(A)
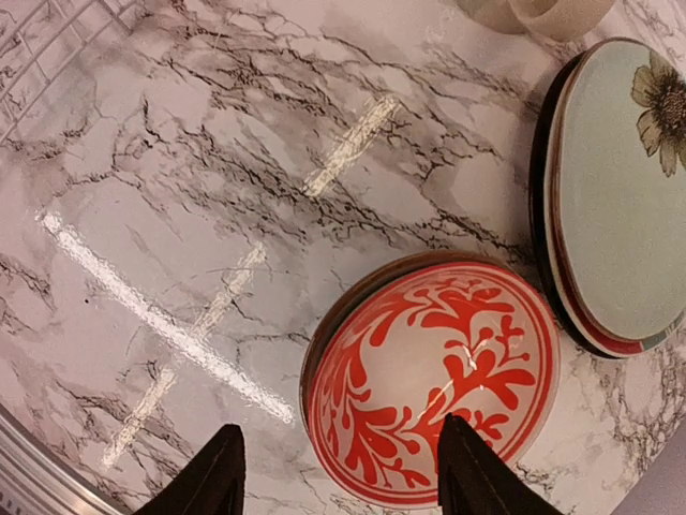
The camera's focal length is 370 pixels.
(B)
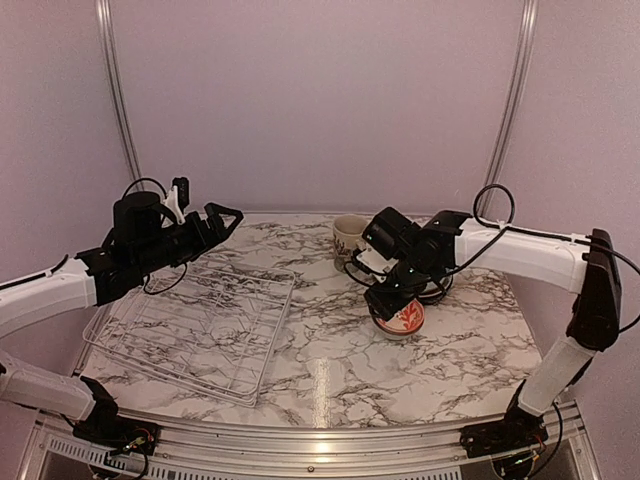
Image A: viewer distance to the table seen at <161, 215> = 19cm
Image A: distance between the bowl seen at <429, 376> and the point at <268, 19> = 22cm
